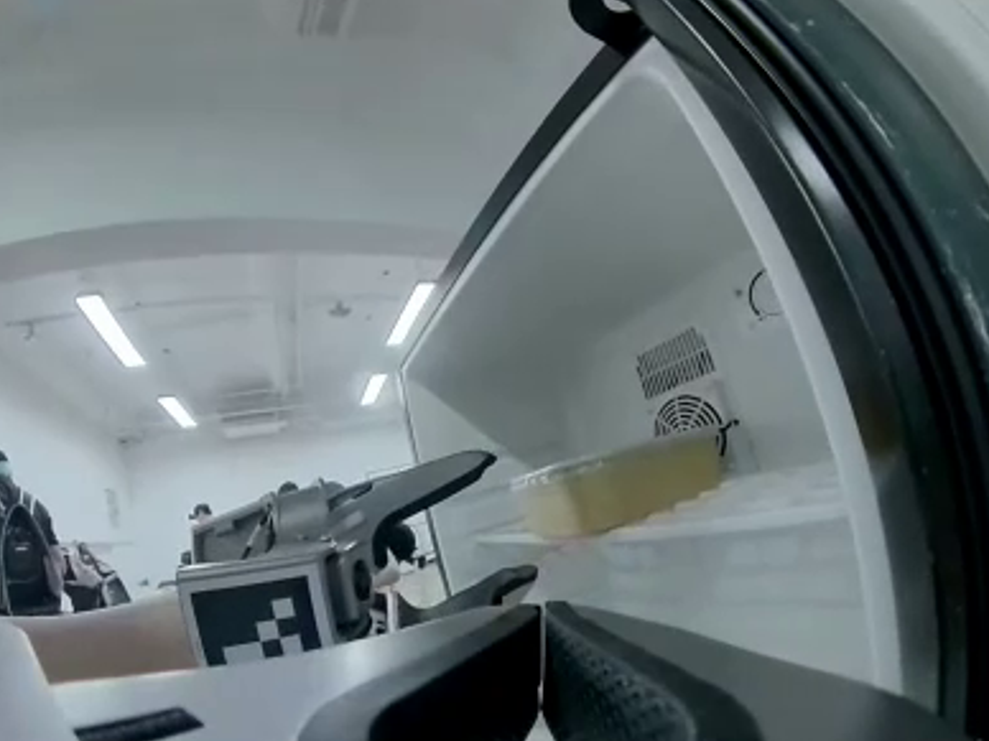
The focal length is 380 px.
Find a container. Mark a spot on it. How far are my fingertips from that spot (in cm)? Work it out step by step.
Where the fingertips would meet: at (524, 593), depth: about 10.7 cm
Container: at (623, 490), depth: about 23.5 cm
Forward = object depth - fingertip depth = 23.5 - 10.7 = 12.8 cm
Right of the fingertips: about 5.4 cm
Down from the fingertips: about -0.5 cm
Straight-line distance = sqrt(forward^2 + right^2 + down^2) = sqrt(12.8^2 + 5.4^2 + (-0.5)^2) = 13.9 cm
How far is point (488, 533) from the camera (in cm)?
40.3
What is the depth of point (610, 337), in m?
0.416
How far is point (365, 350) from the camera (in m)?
3.864
